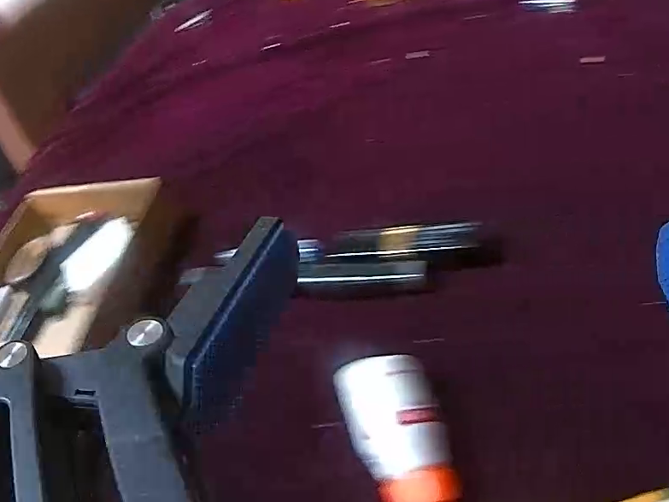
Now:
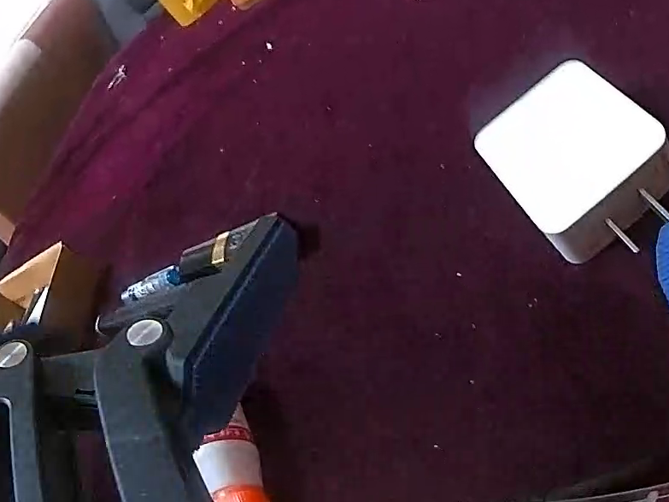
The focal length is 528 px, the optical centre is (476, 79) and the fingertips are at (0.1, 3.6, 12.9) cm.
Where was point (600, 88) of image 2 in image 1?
out of view
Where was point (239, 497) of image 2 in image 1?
[437, 476]
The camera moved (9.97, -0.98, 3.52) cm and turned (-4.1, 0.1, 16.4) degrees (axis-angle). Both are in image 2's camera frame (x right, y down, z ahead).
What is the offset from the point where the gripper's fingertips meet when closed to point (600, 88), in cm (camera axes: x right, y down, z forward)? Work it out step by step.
Match in image 1: out of view, so can't triangulate
Depth ~ 16.0 cm
Right of the camera = (x - centre x) * depth / focal length = (600 - 476) * 16.0 / 528 = 3.8 cm
Down from the camera = (y - centre y) * depth / focal length = (88 - 79) * 16.0 / 528 = 0.3 cm
From the fingertips = (right, down, depth) - fingertips = (3.8, 0.3, 16.0) - (0.1, 3.6, 12.9) = (3.7, -3.3, 3.1) cm
Between the fingers? no
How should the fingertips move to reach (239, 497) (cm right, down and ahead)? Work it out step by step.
Match in image 1: (437, 476)
Lens distortion: too large to triangulate
Depth ~ 12.4 cm
Right of the camera ~ -8.1 cm
Down from the camera ~ 14.3 cm
From the fingertips = (right, down, depth) - fingertips = (-8.1, 14.3, 12.4) - (0.1, 3.6, 12.9) = (-8.2, 10.7, -0.5) cm
Between the fingers? no
